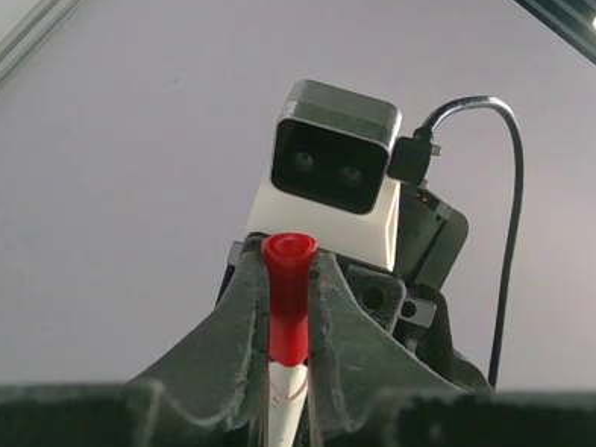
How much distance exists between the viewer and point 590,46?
2687 millimetres

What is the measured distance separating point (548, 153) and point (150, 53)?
1.728 feet

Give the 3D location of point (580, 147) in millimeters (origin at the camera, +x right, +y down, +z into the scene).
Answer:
(351, -95, 804)

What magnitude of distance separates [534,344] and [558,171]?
214mm

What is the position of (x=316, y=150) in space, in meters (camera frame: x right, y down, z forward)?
(0.006, -0.026, 0.232)

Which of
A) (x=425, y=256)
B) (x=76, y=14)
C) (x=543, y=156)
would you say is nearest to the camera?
(x=425, y=256)

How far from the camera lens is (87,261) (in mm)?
834

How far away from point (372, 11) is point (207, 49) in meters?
0.22

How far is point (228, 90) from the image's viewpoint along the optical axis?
841mm

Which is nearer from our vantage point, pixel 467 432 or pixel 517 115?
pixel 467 432

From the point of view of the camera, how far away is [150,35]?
85.4cm

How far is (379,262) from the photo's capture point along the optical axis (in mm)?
254

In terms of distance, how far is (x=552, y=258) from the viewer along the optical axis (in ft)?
2.61

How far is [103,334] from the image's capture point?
82.4 centimetres

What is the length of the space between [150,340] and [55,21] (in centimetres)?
43.8

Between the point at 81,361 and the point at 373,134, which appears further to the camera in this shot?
the point at 81,361

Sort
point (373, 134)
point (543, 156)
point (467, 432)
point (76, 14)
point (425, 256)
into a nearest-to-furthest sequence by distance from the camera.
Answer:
1. point (467, 432)
2. point (373, 134)
3. point (425, 256)
4. point (543, 156)
5. point (76, 14)

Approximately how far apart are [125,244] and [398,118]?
65.2 cm

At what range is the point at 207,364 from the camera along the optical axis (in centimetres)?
8.6

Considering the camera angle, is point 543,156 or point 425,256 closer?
point 425,256

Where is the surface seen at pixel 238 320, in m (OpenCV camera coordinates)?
(-0.009, 0.015, 0.104)

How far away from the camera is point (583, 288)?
79.0 cm

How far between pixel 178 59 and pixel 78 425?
85.8 cm
